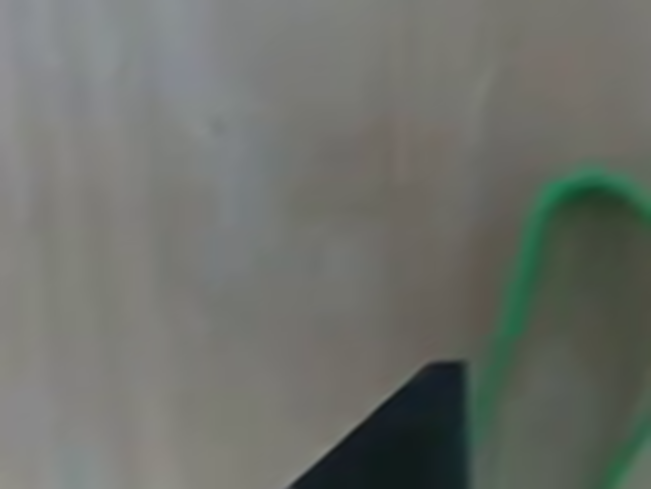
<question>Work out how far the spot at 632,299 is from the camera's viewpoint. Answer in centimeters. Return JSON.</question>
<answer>{"value_cm": 11}</answer>
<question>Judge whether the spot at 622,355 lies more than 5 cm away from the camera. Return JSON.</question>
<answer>{"value": true}</answer>
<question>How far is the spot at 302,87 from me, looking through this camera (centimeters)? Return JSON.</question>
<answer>{"value_cm": 11}</answer>
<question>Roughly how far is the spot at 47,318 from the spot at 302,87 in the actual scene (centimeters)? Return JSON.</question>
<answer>{"value_cm": 4}</answer>
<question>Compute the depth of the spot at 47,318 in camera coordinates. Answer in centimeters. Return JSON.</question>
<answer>{"value_cm": 12}</answer>
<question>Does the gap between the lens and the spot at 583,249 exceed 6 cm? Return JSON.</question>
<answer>{"value": true}</answer>
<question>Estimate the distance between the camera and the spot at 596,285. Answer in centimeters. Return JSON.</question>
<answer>{"value_cm": 11}</answer>
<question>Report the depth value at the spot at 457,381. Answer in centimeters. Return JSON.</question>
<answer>{"value_cm": 10}</answer>
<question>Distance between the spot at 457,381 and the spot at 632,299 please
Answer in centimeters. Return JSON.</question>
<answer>{"value_cm": 2}</answer>
